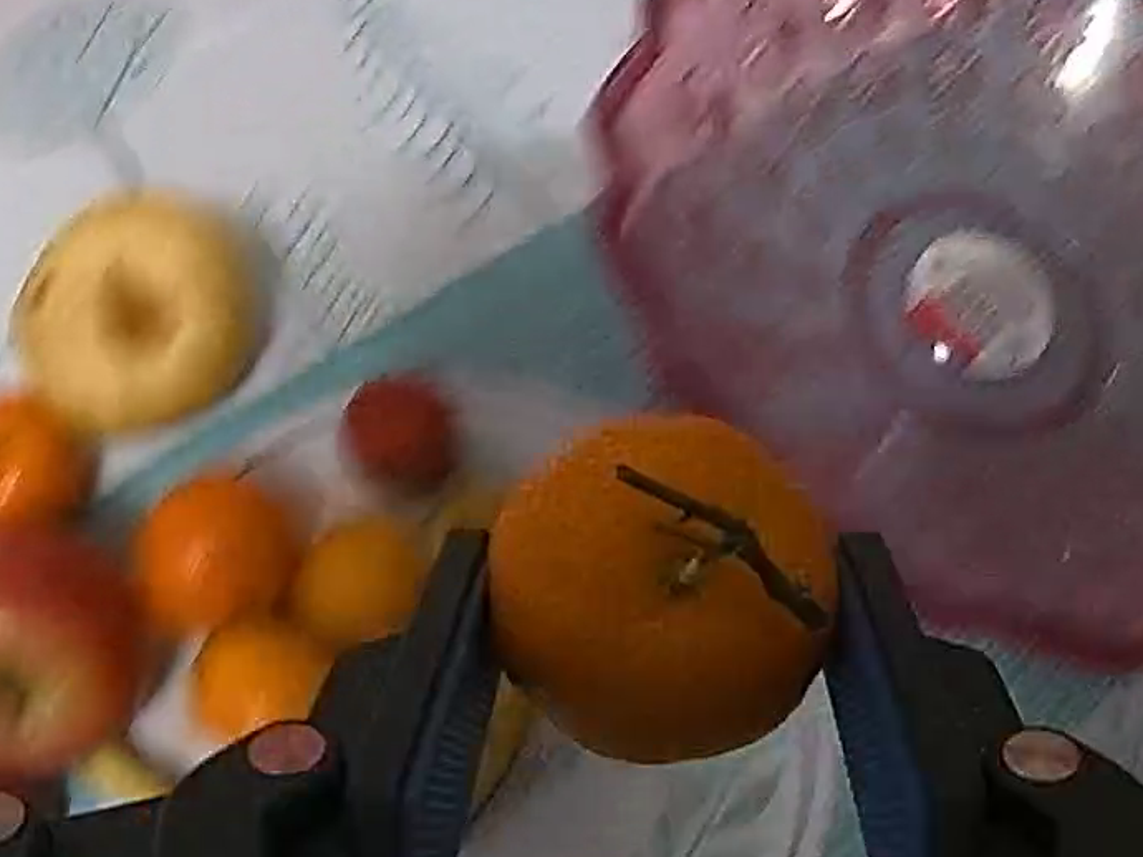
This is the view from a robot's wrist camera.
Edge to edge, the stemmed orange tangerine spans 3.6 centimetres.
